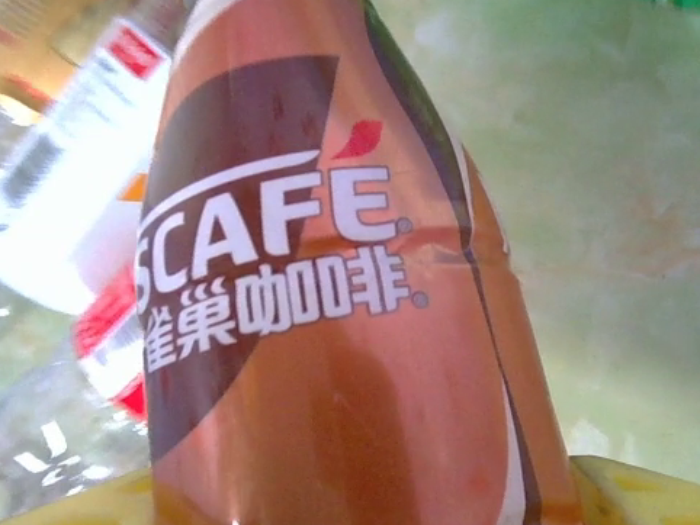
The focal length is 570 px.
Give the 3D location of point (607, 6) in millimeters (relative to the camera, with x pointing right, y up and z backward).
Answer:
(92, 92, -196)

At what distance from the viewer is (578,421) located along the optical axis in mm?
176

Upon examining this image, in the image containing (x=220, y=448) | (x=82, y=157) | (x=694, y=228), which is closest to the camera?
(x=220, y=448)

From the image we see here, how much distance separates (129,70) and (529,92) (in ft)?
0.462

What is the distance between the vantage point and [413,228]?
0.069 m

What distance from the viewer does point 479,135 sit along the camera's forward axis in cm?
20.8

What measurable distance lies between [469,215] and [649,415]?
132mm

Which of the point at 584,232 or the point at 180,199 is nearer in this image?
the point at 180,199

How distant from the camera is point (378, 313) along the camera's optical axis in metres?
0.064

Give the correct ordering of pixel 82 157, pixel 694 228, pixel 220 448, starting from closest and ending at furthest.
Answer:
pixel 220 448 < pixel 694 228 < pixel 82 157

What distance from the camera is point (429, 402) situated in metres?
0.062

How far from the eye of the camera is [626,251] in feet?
0.588

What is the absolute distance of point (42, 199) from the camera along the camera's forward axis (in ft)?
0.664

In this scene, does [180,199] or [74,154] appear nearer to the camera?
[180,199]

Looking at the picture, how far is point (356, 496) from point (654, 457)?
145 millimetres

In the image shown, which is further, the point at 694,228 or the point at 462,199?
the point at 694,228

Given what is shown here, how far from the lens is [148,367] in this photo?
7.2 centimetres

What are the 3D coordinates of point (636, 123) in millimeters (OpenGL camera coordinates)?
(97, 47, -185)

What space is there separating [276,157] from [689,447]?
0.522 ft

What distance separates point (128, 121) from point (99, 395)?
3.62 inches

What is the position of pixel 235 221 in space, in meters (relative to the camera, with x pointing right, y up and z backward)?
(-0.013, 0.005, -0.068)

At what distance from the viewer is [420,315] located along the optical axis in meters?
0.065
